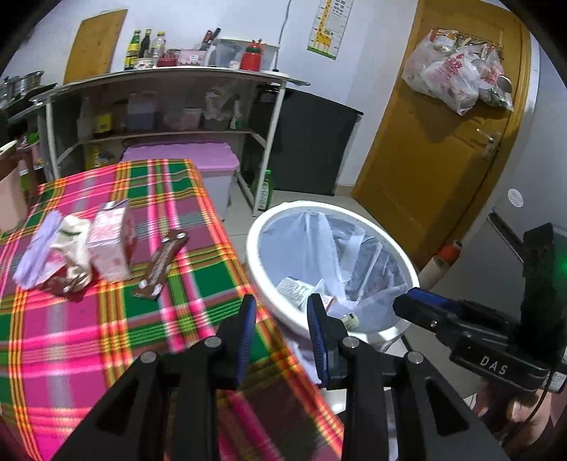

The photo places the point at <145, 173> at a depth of 0.319m.
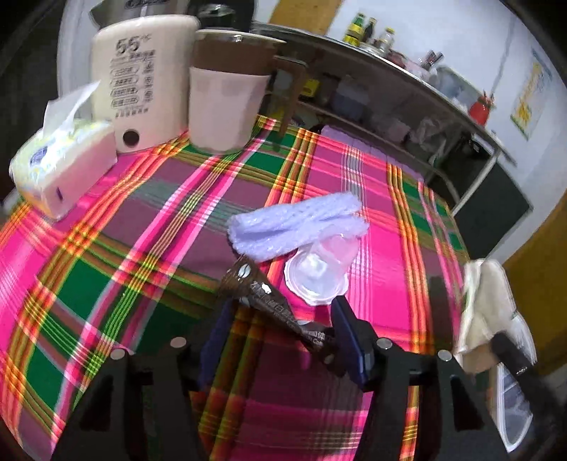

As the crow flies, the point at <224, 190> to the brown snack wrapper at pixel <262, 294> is 0.108m.
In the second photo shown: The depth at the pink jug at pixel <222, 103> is 0.168m.
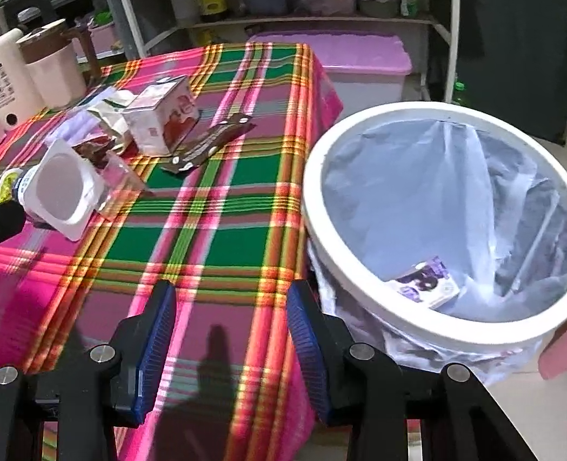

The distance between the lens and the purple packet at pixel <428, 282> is 0.311m.
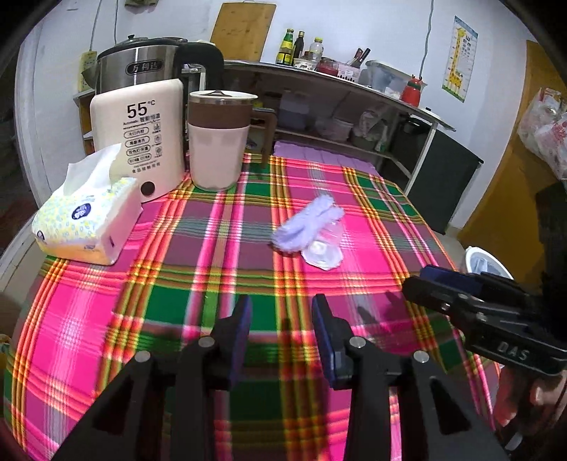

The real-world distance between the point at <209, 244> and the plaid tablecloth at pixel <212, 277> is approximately 0.043m.
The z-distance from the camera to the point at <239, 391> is 0.125m.
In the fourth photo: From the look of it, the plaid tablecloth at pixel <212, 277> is 0.191m from the camera.
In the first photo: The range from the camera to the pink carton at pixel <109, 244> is 0.142m.
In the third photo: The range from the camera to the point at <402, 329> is 0.162m.
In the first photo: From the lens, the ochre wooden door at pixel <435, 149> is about 0.945m away.
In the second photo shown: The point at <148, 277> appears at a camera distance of 0.118m.
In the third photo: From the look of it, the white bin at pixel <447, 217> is 0.332m from the camera.
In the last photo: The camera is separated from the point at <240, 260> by 0.212m.
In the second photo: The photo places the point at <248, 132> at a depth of 0.219m.
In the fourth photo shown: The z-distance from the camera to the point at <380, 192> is 0.385m.
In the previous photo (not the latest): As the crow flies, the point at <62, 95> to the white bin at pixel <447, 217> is 0.547m.
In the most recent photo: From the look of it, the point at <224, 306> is 0.173m from the camera.
